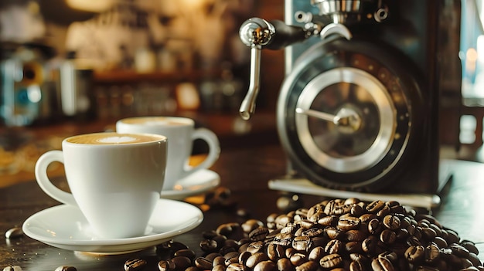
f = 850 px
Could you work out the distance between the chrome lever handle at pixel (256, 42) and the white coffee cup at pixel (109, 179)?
~7.3 inches.
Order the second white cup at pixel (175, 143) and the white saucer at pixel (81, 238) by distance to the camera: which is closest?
The white saucer.
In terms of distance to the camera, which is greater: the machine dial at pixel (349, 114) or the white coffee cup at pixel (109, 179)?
The machine dial.
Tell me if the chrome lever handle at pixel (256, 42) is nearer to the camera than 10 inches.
No.
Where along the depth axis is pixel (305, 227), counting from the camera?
~26.0 inches.
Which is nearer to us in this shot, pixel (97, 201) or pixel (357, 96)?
Pixel (97, 201).
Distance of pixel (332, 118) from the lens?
~32.5 inches.
